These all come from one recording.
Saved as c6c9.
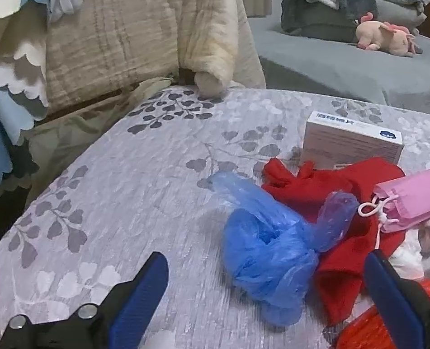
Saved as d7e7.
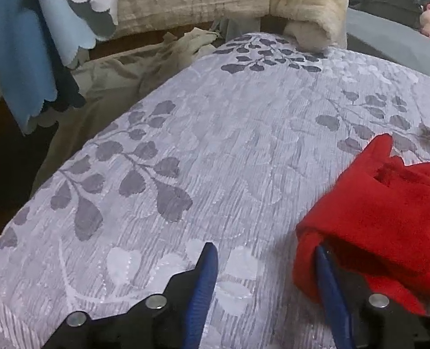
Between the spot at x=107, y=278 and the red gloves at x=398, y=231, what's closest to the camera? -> the red gloves at x=398, y=231
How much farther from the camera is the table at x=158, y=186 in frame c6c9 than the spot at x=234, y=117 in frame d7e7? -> 5.0 cm
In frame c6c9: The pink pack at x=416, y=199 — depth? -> approximately 16.4 cm
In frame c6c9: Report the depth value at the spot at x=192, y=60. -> approximately 48.0 cm
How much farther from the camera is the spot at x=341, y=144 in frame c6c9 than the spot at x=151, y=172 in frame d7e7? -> 6.4 cm
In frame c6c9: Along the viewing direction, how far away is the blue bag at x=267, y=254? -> approximately 16.5 cm
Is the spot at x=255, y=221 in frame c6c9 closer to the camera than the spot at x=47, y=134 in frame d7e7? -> yep
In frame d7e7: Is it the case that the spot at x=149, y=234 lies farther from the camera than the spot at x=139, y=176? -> nope
